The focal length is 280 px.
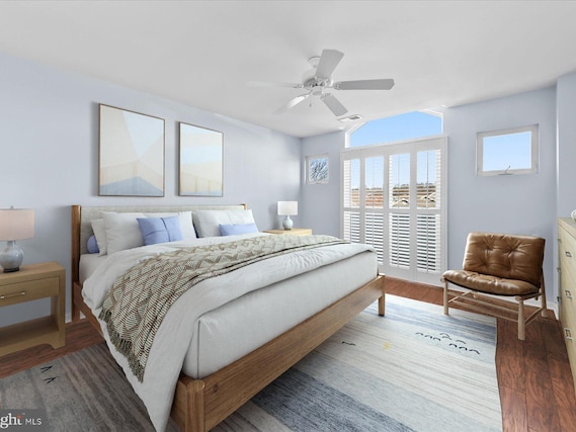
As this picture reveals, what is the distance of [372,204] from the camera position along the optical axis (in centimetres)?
450

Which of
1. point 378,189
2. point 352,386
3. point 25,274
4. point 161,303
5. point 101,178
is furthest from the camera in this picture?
point 378,189

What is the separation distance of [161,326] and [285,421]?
33.6 inches

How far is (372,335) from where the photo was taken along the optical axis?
2469 mm

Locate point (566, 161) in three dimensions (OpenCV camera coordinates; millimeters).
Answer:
(2795, -548, 2682)

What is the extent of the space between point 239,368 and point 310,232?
3.51 m

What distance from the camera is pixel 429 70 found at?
8.68 ft

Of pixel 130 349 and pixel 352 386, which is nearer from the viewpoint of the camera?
pixel 130 349

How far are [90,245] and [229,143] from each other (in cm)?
226

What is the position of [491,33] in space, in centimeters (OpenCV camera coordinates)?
(155, -139, 206)

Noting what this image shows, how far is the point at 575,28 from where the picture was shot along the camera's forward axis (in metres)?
1.98

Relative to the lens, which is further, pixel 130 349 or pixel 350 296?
pixel 350 296

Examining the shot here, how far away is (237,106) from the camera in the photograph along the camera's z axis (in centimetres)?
377

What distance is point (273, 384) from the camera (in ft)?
6.03

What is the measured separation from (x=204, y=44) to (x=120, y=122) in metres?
1.47

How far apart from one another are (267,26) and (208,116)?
85.6 inches

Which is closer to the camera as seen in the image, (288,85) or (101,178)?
(288,85)

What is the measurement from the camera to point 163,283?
157 cm

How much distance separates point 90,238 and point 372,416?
2.94 metres

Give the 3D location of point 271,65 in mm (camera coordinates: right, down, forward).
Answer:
(-143, -1392, 2589)

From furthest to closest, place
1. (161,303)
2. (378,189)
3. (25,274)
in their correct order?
(378,189)
(25,274)
(161,303)

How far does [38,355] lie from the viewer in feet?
7.46

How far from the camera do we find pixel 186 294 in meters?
1.41
